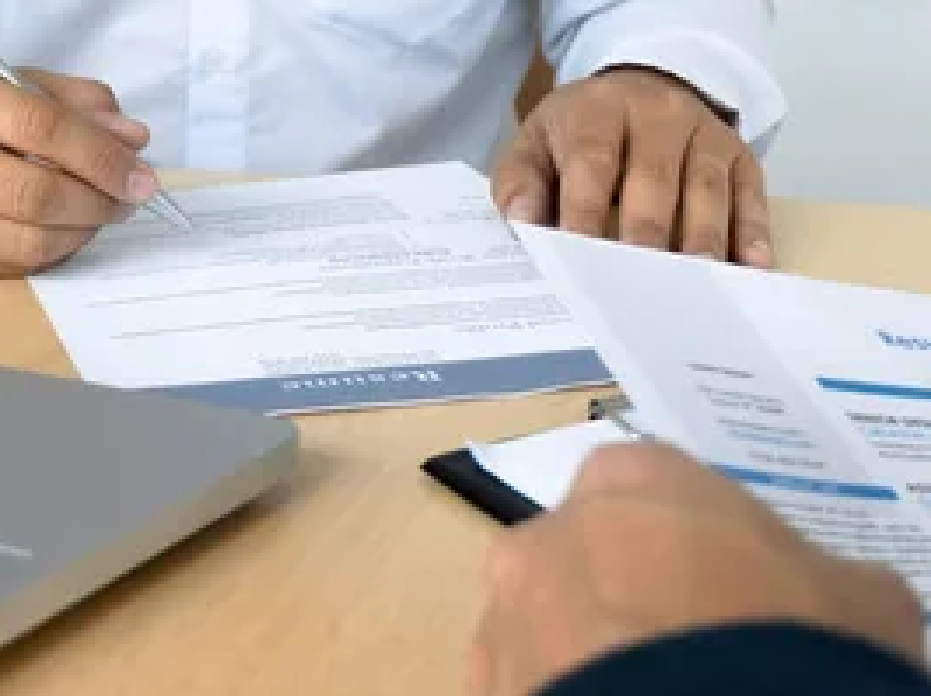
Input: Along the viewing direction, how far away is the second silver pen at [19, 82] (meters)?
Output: 1.28
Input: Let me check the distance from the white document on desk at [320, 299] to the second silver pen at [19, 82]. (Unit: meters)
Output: 0.18
